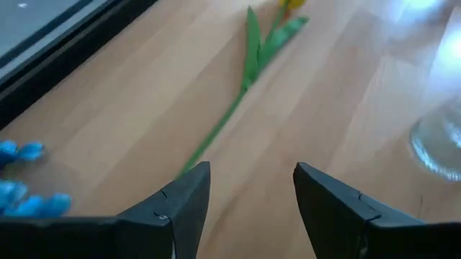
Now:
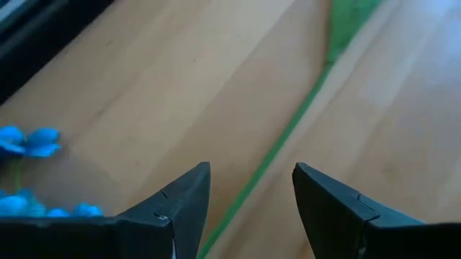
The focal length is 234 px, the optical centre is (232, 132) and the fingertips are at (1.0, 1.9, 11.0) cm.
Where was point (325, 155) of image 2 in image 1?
[240, 152]
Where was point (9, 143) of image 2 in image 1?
[6, 151]
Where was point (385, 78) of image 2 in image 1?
[285, 97]
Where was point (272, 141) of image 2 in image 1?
[200, 144]
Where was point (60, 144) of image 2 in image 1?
[43, 152]
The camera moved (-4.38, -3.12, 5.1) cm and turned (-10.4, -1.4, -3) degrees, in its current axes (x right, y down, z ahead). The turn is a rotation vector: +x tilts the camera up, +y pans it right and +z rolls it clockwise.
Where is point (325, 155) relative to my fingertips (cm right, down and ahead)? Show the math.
Match in image 1: (240, 152)
Lens distortion: small
Without the rotation = (240, 152) rotated by (10.4, 1.4, 3) degrees = (246, 110)
Shift in x = 246 - 325 = -79 px
Pixels from centre = 246 - 232 = 14 px
Depth = (focal length * move right - pixels from centre * move ahead) / shift = (234 * (-4.38) - 14 * 5.1) / (-79) = (-1024.92 - 71.4) / (-79) = -1096.32 / (-79) = 13.9 cm
Right of the camera = (x - centre x) * depth / focal length = (325 - 232) * 13.9 / 234 = 5.5 cm
Down from the camera = (y - centre y) * depth / focal length = (155 - 132) * 13.9 / 234 = 1.4 cm
From the fingertips = (right, down, depth) - fingertips = (5.5, 1.4, 13.9) - (1.0, 1.9, 11.0) = (4.5, -0.5, 2.9) cm
Between the fingers? no
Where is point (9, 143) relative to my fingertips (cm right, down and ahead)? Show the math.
Match in image 1: (6, 151)
Lens distortion: small
Without the rotation = (6, 151) rotated by (10.4, 1.4, 3) degrees = (16, 97)
Shift in y = 97 - 143 = -46 px
Pixels from centre = 97 - 132 = -35 px
Depth = (focal length * move down - pixels from centre * move ahead) / shift = (234 * (-3.12) - (-35) * 5.1) / (-46) = (-730.08 - (-178.5)) / (-46) = -551.58 / (-46) = 12.0 cm
Right of the camera: about -11.6 cm
Down from the camera: about 0.6 cm
From the fingertips = (right, down, depth) - fingertips = (-11.6, 0.6, 12.0) - (1.0, 1.9, 11.0) = (-12.6, -1.3, 1.0) cm
Between the fingers? no
